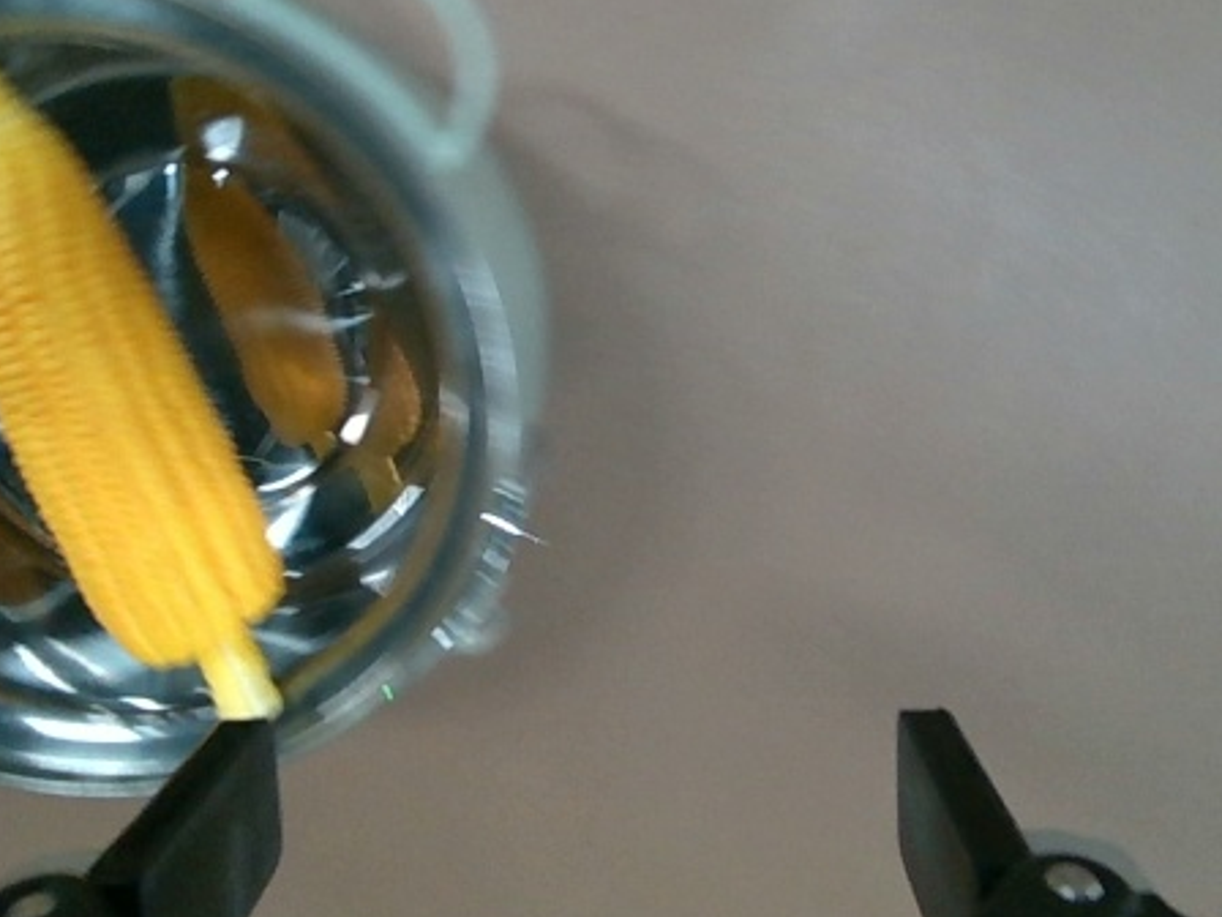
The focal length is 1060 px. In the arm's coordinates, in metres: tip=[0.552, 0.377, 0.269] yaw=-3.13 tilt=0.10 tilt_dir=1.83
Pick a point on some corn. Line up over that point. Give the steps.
Corn: pixel (105, 418)
Where the gripper would land: (610, 348)
Gap right in the picture ≈ -0.131 m
Gap up in the picture ≈ 0.017 m (measured in the arm's xy plane; from this camera angle, the point appears below the landing spot)
Picture right, in the arm's axes = (cos(yaw), sin(yaw)) = (cos(-3.13), sin(-3.13)) = (-1.000, -0.012)
Picture up, in the arm's axes = (-sin(yaw), cos(yaw)) = (0.012, -1.000)
Move = gap right · picture right + gap up · picture up = -0.131 · (-1.000, -0.012) + 0.017 · (0.012, -1.000) = (0.131, -0.015) m
Target = tip + move = (0.552, 0.377) + (0.131, -0.015) = (0.683, 0.362) m
Distance to move = √(0.131² + (-0.015)²) = 0.132 m
Lined up already (within 0.02 m)? 0.132 ≥ 0.02, so no
